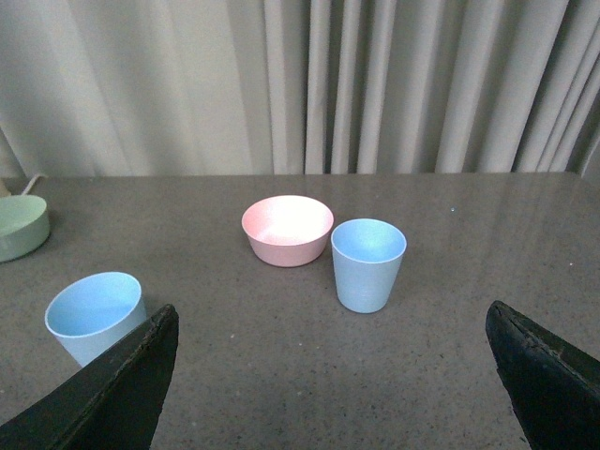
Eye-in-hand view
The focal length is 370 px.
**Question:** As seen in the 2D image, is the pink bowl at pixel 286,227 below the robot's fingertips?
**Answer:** no

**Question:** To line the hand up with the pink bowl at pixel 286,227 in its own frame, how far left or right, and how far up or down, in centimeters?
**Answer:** 2.9 left / 20.1 down

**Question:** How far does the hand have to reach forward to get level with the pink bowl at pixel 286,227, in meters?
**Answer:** 0.398

